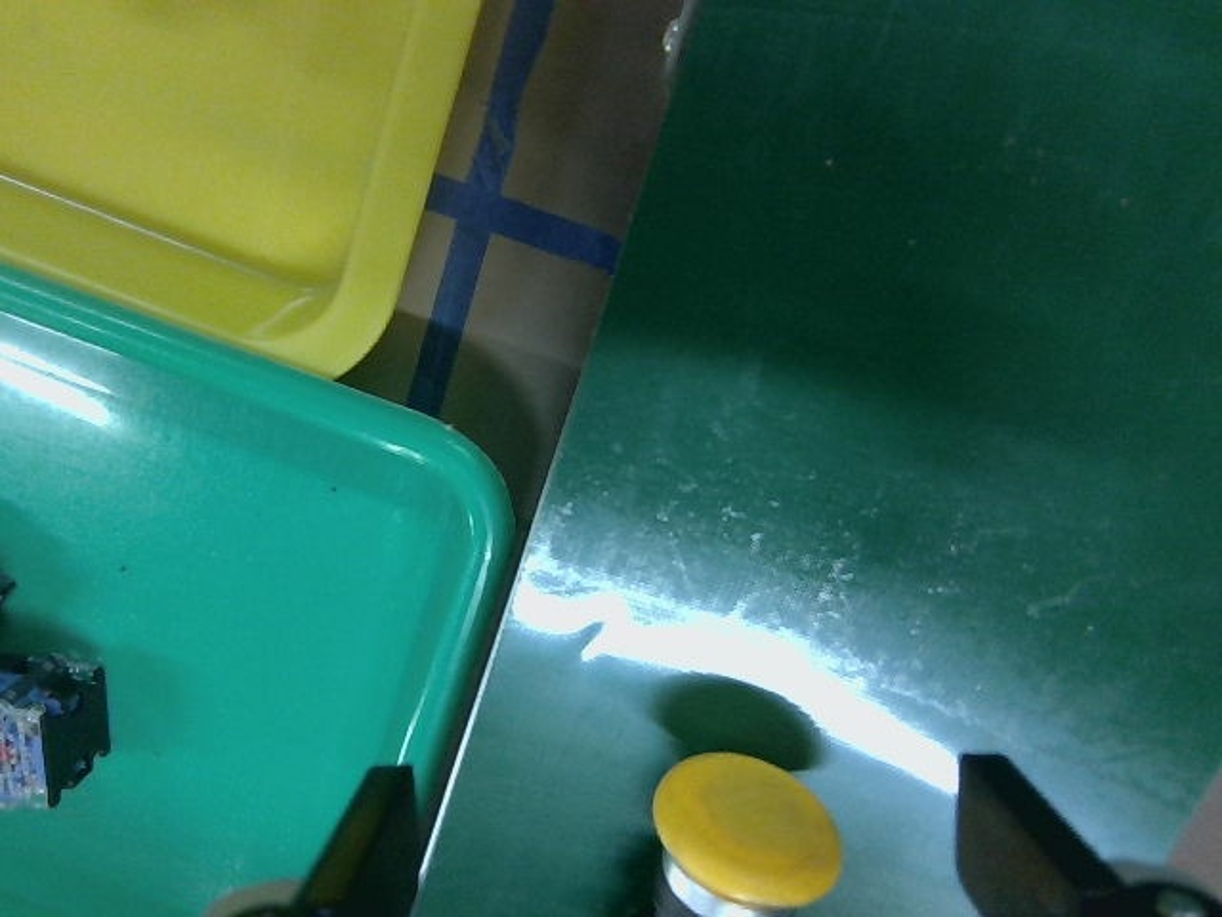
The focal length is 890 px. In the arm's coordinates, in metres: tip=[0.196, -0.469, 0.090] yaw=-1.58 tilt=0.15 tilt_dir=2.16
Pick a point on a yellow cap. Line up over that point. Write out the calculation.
Yellow cap: at (749, 828)
Going straight down, the gripper lands at: (688, 701)
Error right in the picture: about 0.012 m
Error up in the picture: about -0.018 m
Picture right, in the arm's axes = (cos(yaw), sin(yaw)) = (cos(-1.58), sin(-1.58)) = (-0.009, -1.000)
Picture up, in the arm's axes = (-sin(yaw), cos(yaw)) = (1.000, -0.009)
Move = error right * picture right + error up * picture up = 0.012 * (-0.009, -1.000) + (-0.018) * (1.000, -0.009) = (-0.018, -0.012) m
New position = tip + move = (0.196, -0.469) + (-0.018, -0.012) = (0.178, -0.481) m
Length of the move = sqrt((-0.018)^2 + (-0.012)^2) = 0.022 m
Lined up before moving (within 0.02 m)? 0.022 >= 0.02, so no
